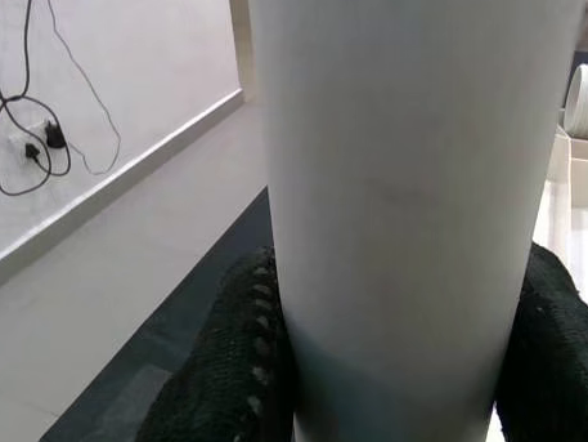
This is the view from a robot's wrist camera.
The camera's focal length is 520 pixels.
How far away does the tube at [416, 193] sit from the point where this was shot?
0.055m

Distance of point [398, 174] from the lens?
0.054m

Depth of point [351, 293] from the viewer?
0.061m

